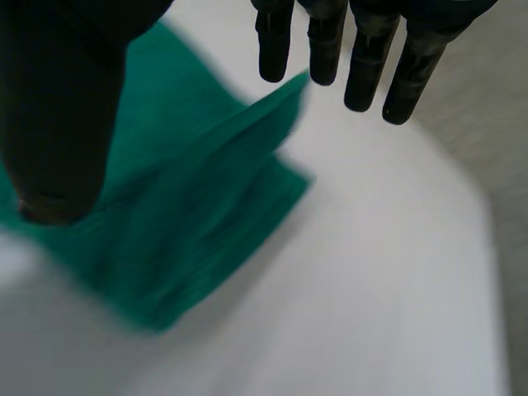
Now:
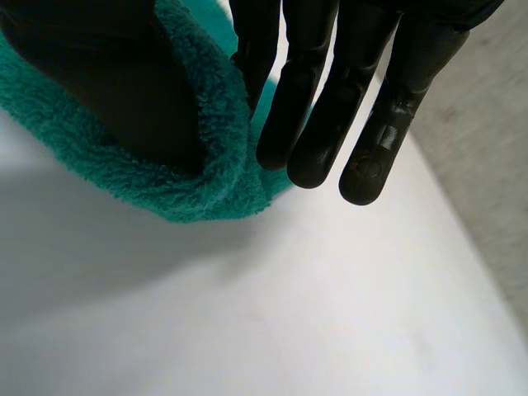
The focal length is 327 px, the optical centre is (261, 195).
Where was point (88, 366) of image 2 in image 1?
out of view
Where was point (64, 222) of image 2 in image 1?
out of view
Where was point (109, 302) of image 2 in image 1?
out of view
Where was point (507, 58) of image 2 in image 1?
out of view
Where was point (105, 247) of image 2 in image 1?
out of view
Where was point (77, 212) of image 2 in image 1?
out of view
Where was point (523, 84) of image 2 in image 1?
out of view
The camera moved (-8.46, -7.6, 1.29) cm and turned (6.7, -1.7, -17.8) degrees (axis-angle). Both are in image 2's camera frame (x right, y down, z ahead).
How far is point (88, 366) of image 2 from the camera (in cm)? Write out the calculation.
Same point in image 1: out of view, so can't triangulate
Depth ≈ 11.4 cm
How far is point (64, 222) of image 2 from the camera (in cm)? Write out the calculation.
Same point in image 1: out of view, so can't triangulate
Depth ≈ 12.8 cm
